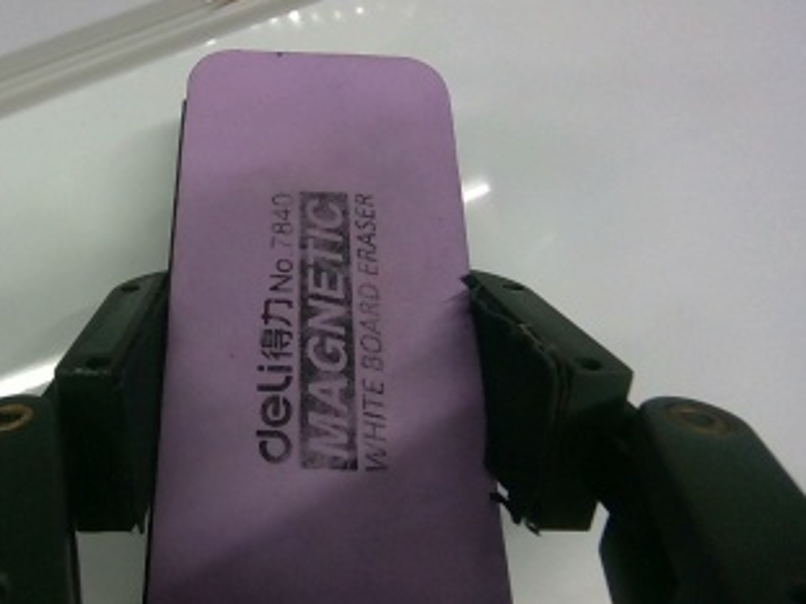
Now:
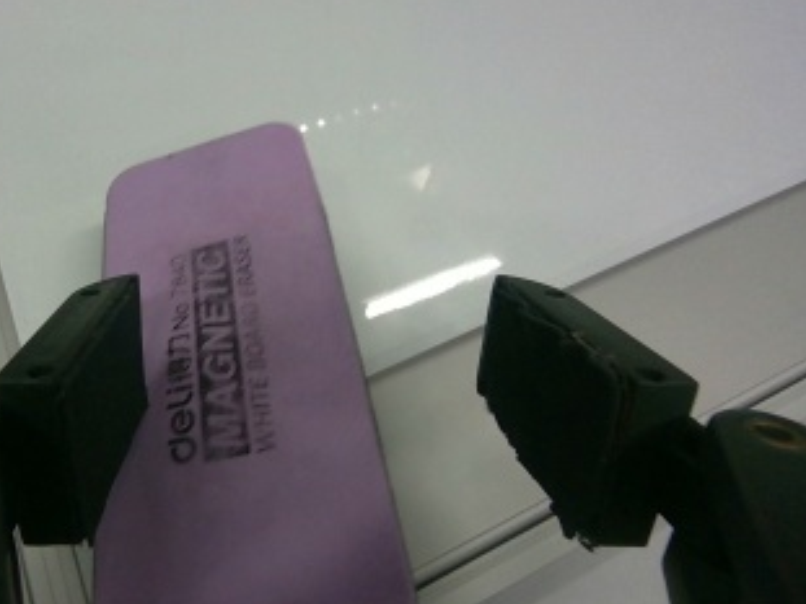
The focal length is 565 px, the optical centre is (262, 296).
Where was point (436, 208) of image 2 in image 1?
out of view
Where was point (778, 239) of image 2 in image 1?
out of view
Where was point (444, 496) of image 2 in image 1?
out of view
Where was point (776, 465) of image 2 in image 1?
on the gripper
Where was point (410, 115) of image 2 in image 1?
out of view
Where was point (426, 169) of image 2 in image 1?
out of view
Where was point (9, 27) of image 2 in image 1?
out of view
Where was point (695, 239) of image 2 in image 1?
out of view
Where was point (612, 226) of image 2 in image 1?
out of view
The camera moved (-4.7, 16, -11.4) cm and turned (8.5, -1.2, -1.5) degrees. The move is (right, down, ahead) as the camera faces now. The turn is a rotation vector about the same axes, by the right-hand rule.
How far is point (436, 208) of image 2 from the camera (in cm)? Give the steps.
Same point in image 1: out of view, so can't triangulate
Depth ~ 17.3 cm
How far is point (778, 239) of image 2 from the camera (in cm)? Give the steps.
Same point in image 1: out of view, so can't triangulate
Depth ~ 16.3 cm
